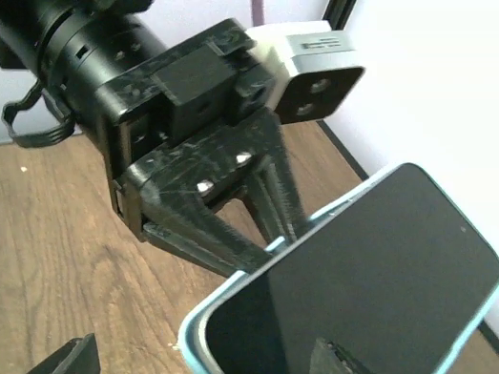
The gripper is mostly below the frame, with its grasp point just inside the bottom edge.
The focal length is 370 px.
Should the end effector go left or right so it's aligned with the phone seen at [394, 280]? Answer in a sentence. Pretty sure it's right.
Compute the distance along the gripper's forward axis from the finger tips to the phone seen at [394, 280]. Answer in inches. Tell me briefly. 2.4 inches from the fingertips.
